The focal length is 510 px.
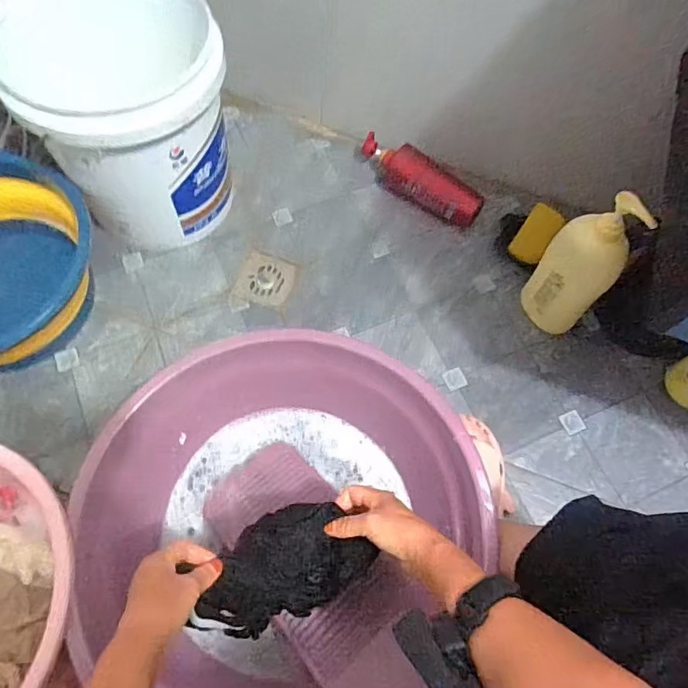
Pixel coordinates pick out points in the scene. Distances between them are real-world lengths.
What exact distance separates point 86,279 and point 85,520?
1.366 ft

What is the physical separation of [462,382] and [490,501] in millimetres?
281

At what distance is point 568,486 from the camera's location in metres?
0.784

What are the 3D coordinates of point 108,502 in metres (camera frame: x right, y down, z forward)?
(-0.290, 0.195, 0.626)

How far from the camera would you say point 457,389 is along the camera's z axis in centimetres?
84.8

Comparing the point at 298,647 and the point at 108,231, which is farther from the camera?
the point at 108,231

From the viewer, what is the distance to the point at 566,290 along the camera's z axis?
790mm

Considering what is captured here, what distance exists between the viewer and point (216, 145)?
2.706ft

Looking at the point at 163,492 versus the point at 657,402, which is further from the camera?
the point at 657,402

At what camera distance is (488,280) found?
3.101 ft

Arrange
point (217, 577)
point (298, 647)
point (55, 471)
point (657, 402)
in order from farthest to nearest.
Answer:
1. point (657, 402)
2. point (55, 471)
3. point (298, 647)
4. point (217, 577)

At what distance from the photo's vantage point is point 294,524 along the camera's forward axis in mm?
542

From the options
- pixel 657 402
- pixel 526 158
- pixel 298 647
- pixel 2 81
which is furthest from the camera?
pixel 526 158

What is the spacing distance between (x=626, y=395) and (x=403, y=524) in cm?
56.6

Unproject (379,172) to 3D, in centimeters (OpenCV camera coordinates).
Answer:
(7.3, -34.9, 102.9)

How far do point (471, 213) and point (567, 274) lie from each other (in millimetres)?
255

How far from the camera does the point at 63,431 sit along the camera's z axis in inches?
30.70

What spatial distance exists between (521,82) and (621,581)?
84.1 cm

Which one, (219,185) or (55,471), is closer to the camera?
(55,471)

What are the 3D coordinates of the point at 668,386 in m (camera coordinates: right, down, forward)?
(0.551, 0.073, 0.862)

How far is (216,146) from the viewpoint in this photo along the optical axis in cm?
82.3

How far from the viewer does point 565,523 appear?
0.508m

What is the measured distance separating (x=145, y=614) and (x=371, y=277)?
65.0 centimetres
